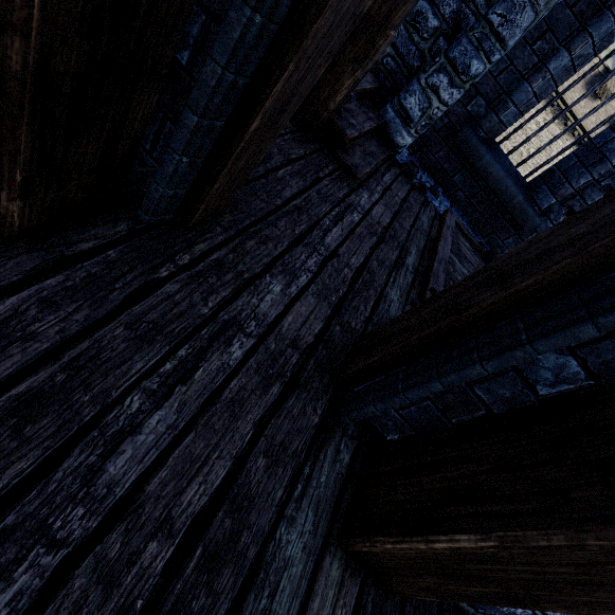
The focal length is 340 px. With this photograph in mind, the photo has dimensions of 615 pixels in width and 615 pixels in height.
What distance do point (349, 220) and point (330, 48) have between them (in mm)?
1758

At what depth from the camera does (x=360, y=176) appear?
3460mm

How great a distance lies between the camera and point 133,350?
127 centimetres

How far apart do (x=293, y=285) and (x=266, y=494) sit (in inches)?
45.7

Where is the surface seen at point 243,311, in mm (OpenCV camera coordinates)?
(-323, 24, 1716)

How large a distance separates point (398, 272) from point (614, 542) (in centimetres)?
248

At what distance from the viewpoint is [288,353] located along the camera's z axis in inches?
69.7

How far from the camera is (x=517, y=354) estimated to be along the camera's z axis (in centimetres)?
113

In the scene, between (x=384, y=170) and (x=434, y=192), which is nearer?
(x=384, y=170)

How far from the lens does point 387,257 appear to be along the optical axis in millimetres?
3128

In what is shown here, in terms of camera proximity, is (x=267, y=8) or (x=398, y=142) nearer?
(x=267, y=8)

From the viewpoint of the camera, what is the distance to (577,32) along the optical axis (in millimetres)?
4293

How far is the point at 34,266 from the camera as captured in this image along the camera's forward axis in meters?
1.20

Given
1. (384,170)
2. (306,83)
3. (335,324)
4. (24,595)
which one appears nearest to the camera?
(24,595)

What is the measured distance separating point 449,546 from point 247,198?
204 centimetres

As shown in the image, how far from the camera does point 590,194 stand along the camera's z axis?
5022 mm

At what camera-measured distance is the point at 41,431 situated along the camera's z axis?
986mm

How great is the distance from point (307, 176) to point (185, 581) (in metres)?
2.73

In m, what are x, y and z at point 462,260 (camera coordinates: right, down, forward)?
(1.92, -0.57, 4.26)

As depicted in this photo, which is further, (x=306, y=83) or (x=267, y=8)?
(x=306, y=83)

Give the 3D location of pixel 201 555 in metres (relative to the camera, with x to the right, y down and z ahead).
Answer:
(-0.35, 0.82, 1.08)

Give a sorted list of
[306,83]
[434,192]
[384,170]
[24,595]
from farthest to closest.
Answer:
[434,192] → [384,170] → [306,83] → [24,595]

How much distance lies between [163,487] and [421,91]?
4.74 metres
